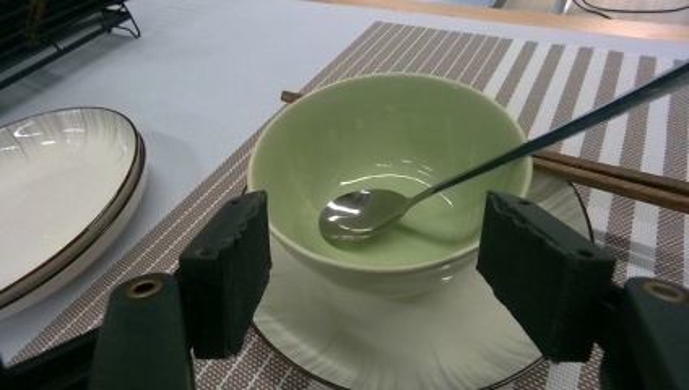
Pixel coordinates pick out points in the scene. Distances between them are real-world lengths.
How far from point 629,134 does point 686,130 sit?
3.5 cm

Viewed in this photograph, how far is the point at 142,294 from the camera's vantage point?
6.3cm

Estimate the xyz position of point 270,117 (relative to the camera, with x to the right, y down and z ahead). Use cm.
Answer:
(-6.3, -6.6, 30.7)

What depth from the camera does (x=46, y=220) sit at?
247mm

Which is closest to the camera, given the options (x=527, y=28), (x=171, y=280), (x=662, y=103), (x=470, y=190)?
(x=171, y=280)

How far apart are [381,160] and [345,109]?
39 mm

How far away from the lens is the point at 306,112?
191 millimetres

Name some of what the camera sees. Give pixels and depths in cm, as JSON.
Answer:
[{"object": "spoon", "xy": [358, 215], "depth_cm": 19.5}, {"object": "white saucer", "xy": [390, 342], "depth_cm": 15.5}, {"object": "bowl", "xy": [390, 163], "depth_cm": 21.7}]

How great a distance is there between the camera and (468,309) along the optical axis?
0.169 metres

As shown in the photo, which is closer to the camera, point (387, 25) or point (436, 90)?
point (436, 90)

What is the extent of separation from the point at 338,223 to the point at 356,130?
5.6 centimetres

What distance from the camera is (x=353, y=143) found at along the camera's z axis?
0.693 feet

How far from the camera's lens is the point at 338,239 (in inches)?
7.52

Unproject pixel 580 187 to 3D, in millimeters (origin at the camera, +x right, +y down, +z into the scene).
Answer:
(147, -4, 217)

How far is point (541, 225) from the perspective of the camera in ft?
0.254

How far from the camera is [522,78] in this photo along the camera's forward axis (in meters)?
0.297

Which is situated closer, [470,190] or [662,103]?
[470,190]

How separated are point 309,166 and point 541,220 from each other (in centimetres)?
13.9
